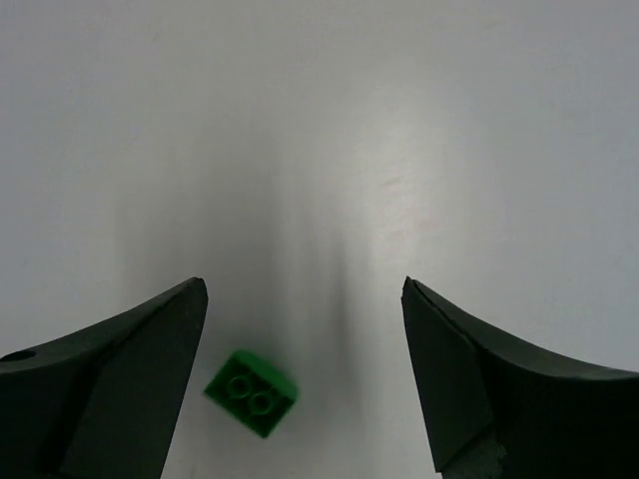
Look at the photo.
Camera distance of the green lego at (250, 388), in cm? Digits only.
23.2
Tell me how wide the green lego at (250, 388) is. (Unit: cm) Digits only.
4.6
